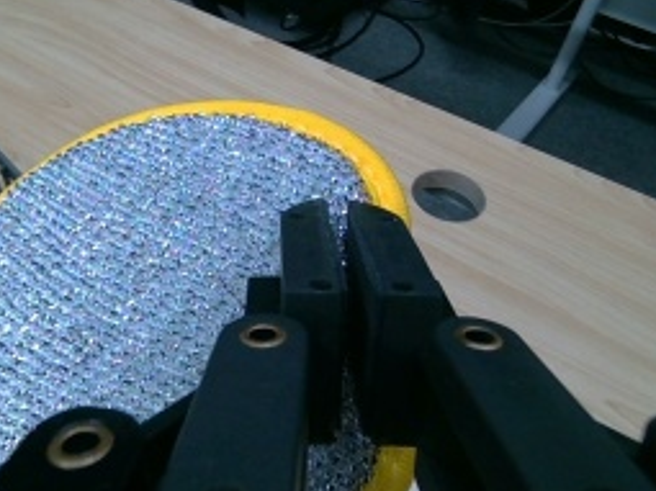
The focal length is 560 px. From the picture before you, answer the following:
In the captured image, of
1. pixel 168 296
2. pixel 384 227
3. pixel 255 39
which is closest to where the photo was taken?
pixel 384 227

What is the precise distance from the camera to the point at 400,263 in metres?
0.087

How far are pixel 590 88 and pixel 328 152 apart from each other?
5.624 ft

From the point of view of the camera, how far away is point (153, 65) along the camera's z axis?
0.453 meters

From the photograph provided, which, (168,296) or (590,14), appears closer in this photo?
(168,296)

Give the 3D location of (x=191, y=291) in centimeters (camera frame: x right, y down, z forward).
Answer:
(-3.0, 1.0, 12.3)

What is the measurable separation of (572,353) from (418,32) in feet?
5.295

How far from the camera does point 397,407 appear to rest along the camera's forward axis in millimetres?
82

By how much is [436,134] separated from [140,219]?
12.54 inches

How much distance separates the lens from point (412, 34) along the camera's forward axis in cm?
173.6

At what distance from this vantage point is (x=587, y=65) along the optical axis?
170.5 centimetres

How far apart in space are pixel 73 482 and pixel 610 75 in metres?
1.914

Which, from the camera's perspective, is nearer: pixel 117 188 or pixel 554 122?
pixel 117 188

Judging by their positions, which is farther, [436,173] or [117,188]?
[436,173]

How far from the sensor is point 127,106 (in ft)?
1.362

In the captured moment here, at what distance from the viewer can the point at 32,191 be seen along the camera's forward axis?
15.7cm

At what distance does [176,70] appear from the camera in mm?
450

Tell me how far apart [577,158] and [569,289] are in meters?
1.206

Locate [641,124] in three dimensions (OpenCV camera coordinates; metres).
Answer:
(0.836, -0.325, 1.539)

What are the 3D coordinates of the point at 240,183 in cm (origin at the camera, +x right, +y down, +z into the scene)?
(-2.2, -1.6, 14.1)

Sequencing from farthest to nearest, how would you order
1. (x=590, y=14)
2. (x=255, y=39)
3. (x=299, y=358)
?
(x=590, y=14)
(x=255, y=39)
(x=299, y=358)

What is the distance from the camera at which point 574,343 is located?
0.316 meters
